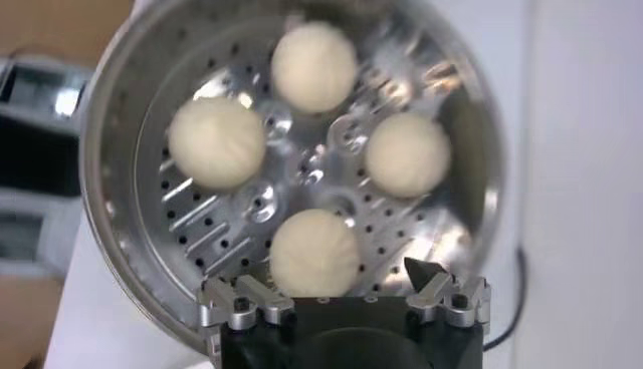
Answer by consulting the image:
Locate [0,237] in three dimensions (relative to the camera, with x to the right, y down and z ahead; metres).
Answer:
(-0.811, 0.117, 0.823)

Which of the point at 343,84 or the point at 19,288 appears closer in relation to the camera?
the point at 343,84

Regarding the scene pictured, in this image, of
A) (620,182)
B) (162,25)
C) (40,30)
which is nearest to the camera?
(162,25)

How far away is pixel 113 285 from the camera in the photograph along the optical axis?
39.0cm

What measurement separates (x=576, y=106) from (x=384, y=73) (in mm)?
358

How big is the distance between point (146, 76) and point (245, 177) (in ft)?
0.360

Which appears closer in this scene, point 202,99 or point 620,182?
point 202,99

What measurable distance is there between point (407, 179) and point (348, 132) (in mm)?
73

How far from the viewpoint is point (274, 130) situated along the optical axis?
0.973 feet

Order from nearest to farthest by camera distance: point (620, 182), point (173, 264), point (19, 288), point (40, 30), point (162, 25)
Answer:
point (162, 25)
point (173, 264)
point (620, 182)
point (19, 288)
point (40, 30)

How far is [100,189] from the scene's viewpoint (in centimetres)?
20.5

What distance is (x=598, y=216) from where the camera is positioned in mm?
471

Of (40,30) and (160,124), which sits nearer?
(160,124)

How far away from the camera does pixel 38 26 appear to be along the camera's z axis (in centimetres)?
112.3

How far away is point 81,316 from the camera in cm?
38.0

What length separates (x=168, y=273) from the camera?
0.856ft

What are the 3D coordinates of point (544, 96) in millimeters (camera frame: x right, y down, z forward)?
(346, -148, 515)

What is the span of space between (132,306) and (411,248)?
33.2cm

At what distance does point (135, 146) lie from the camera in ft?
0.866

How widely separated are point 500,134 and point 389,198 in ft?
0.348

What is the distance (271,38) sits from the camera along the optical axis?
306 mm

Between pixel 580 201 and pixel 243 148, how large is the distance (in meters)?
0.483

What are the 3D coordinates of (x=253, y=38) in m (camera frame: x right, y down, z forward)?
(-0.064, -0.139, 0.302)
